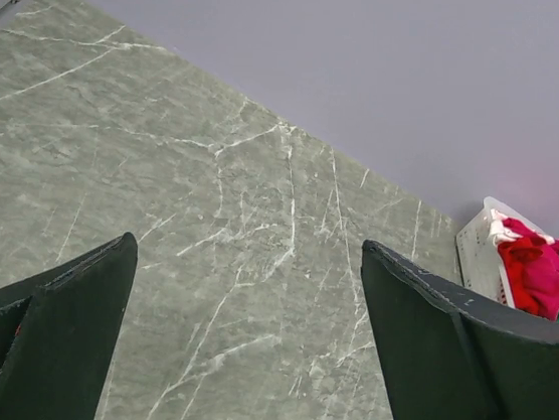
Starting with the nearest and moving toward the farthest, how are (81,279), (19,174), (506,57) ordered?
(81,279) < (19,174) < (506,57)

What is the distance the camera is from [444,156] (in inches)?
29.81

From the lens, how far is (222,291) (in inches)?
19.17

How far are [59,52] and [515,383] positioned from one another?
609 mm

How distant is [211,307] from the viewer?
1.538ft

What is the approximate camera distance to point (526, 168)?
2.486 ft

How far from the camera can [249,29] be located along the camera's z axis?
0.599 metres

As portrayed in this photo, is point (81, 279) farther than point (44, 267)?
No

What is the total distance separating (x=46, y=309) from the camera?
0.286 ft

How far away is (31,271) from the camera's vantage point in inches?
14.82

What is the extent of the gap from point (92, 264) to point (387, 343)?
0.090 m

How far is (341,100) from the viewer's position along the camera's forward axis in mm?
683

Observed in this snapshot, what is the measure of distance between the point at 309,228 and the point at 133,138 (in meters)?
0.293

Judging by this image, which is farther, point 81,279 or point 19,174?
point 19,174

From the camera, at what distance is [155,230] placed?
0.473 meters

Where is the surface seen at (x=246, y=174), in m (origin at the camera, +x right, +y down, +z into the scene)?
(-0.051, -0.054, 0.602)

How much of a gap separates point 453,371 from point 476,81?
658mm

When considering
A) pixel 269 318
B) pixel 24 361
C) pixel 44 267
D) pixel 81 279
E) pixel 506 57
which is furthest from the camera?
pixel 506 57

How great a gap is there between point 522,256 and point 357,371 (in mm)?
374

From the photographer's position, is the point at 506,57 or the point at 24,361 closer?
the point at 24,361

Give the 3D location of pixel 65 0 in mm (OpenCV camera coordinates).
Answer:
(-318, -311, 559)

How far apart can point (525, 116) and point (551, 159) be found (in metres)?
0.128

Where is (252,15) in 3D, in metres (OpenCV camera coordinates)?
(-0.040, -0.292, 0.581)
